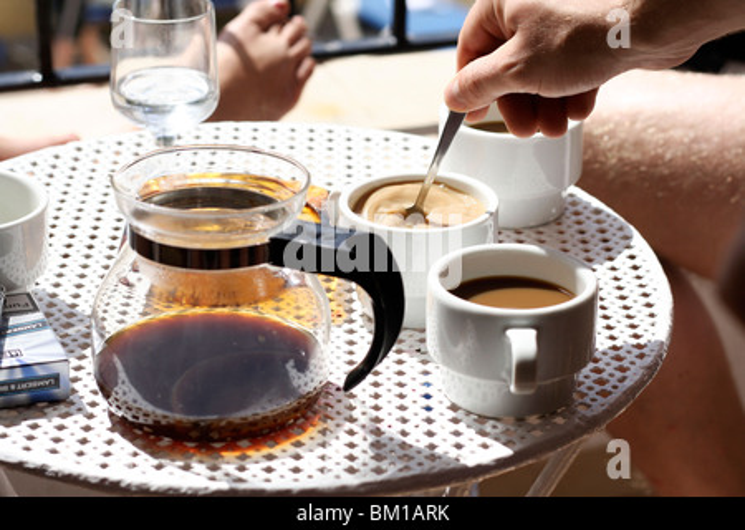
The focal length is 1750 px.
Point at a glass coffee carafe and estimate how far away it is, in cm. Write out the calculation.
Location: (225, 295)
Endpoints: (166, 434), (285, 159)
Size in the image = √((285 - 166)² + (434 - 159)²) = 300 px
Actual size ≈ 15.3 cm
Depth = focal length × actual size / size in the image = 1750 × 15.3 / 300 = 89.2 cm
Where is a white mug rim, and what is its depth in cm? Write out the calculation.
Location: (510, 312)
Endpoints: (427, 280), (596, 282)
Size in the image = √((596 - 427)² + (282 - 280)²) = 169 px
Actual size ≈ 8.7 cm
Depth = focal length × actual size / size in the image = 1750 × 8.7 / 169 = 90.1 cm
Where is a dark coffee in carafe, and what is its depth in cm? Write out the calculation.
Location: (211, 373)
Endpoints: (96, 375), (325, 373)
Size in the image = √((325 - 96)² + (375 - 373)²) = 229 px
Actual size ≈ 11.6 cm
Depth = focal length × actual size / size in the image = 1750 × 11.6 / 229 = 88.6 cm
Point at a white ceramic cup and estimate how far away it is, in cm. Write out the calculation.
Location: (510, 337)
Endpoints: (490, 245), (530, 414)
Size in the image = √((530 - 490)² + (414 - 245)²) = 174 px
Actual size ≈ 8.9 cm
Depth = focal length × actual size / size in the image = 1750 × 8.9 / 174 = 89.5 cm
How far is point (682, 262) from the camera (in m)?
1.439
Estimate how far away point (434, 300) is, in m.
0.909
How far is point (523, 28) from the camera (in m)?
1.007
